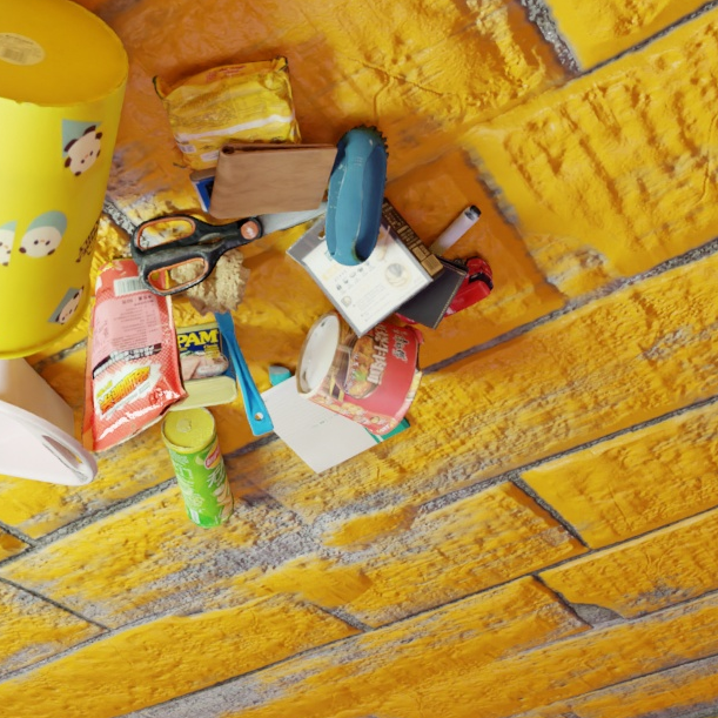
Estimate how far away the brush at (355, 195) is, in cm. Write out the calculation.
Edges: (363, 125), (347, 266)
True size across the view ≈ 14.0 cm
Size in the image = sqrt((363 - 347)^2 + (266 - 125)^2) = 142 px
Focal length ≈ 1080 px
Depth = focal length * true size / size in the image = 1080 * 14.0 / 142 = 106.5 cm
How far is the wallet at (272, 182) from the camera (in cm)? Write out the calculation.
Edges: (213, 182), (329, 182)
True size across the view ≈ 11.3 cm
Size in the image = 329 - 213 = 116 px
Depth = focal length * true size / size in the image = 1080 * 11.3 / 116 = 105.2 cm
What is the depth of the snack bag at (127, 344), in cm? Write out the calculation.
Edges: (127, 259), (119, 444)
True size across the view ≈ 19.7 cm
Size in the image = sqrt((127 - 119)^2 + (444 - 259)^2) = 185 px
Depth = focal length * true size / size in the image = 1080 * 19.7 / 185 = 115.0 cm
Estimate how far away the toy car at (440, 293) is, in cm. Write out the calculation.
Edges: (481, 258), (424, 326)
True size across the view ≈ 10.3 cm
Size in the image = sqrt((481 - 424)^2 + (326 - 258)^2) = 89 px
Depth = focal length * true size / size in the image = 1080 * 10.3 / 89 = 125.0 cm
